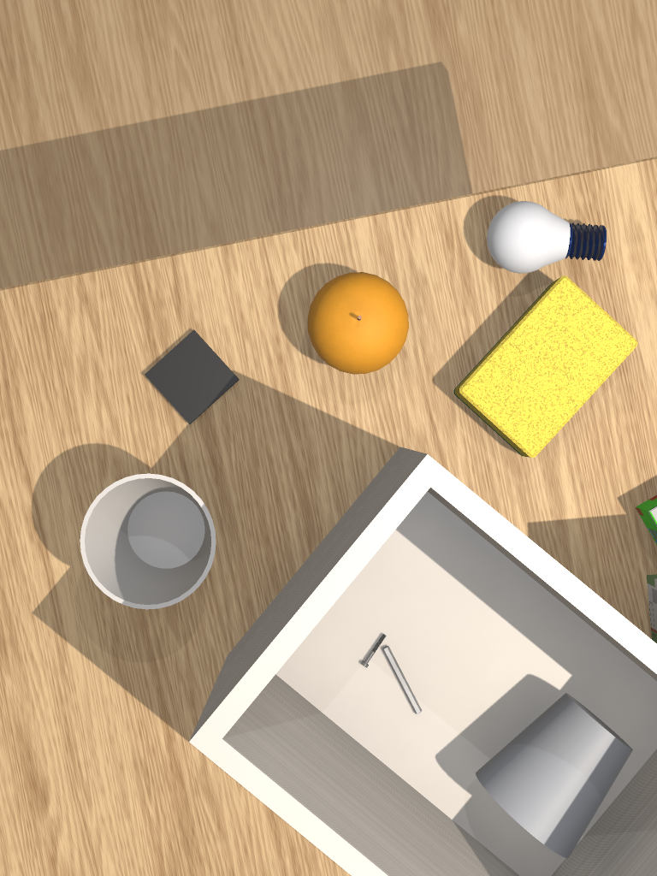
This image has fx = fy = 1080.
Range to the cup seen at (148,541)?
about 79 centimetres
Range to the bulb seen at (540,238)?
about 75 centimetres
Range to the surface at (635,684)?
about 80 centimetres
